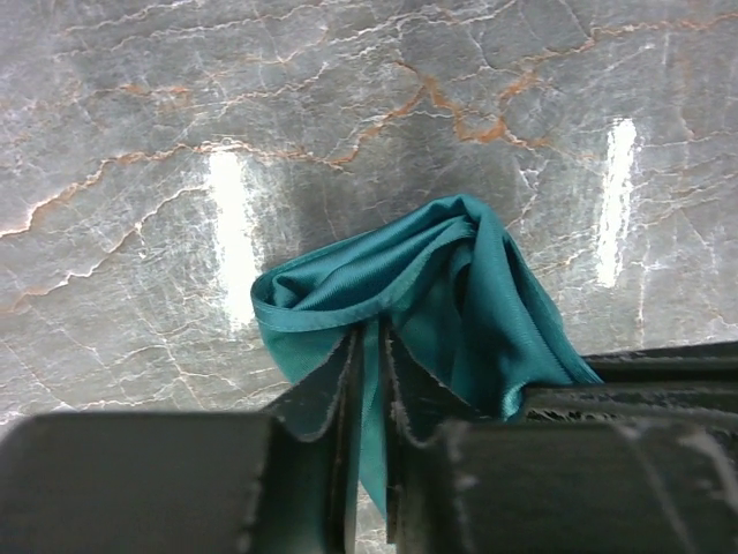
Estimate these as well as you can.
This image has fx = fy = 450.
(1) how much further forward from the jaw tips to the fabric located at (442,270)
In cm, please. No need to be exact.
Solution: 1
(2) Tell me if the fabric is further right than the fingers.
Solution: Yes
